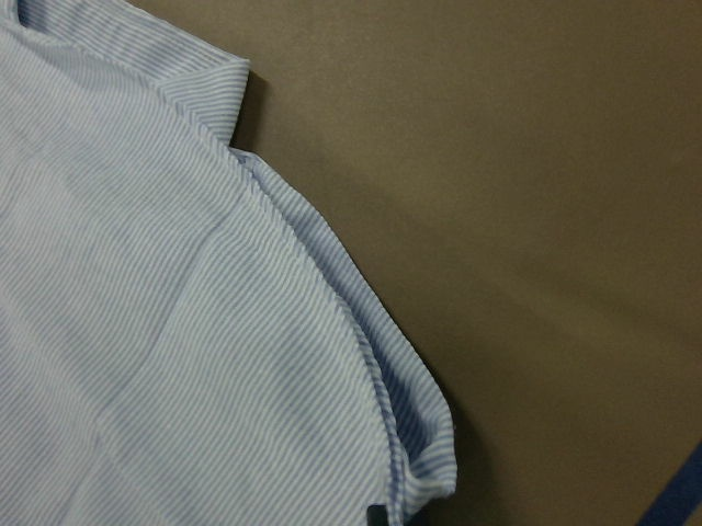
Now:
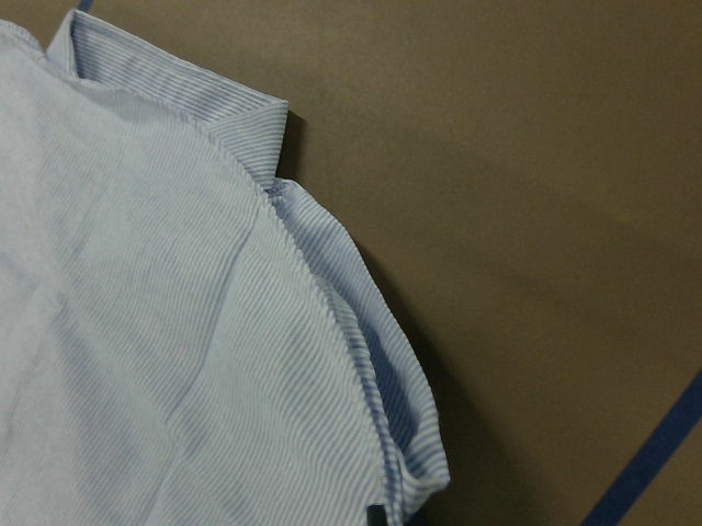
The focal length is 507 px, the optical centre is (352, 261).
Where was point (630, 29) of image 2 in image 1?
out of view
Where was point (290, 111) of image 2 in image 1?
[251, 72]
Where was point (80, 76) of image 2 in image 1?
[23, 21]
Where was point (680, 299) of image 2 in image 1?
out of view
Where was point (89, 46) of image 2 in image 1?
out of view
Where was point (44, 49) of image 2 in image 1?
out of view
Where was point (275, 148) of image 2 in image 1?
[231, 111]
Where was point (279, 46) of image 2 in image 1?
out of view
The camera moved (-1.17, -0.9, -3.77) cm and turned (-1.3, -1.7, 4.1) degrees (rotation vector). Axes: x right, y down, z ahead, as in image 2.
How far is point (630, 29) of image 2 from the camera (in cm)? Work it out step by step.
Same point in image 1: out of view, so can't triangulate
Estimated depth ≈ 21.4 cm
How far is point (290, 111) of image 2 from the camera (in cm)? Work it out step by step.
Same point in image 1: (251, 72)
Lens distortion: small
Without the rotation = (251, 72) rotated by (1.3, 1.7, -4.1) degrees = (252, 67)
Parallax in y = 67 − 111 = -44 px
Pixels from centre = 67 − 261 = -194 px
Depth = (focal length × move down − pixels from centre × move ahead) ÷ parallax = (507 × (-0.9) − (-194) × (-3.77)) ÷ (-44) = (-456.3 − 731.38) ÷ (-44) = -1187.68 ÷ (-44) = 27.0 cm
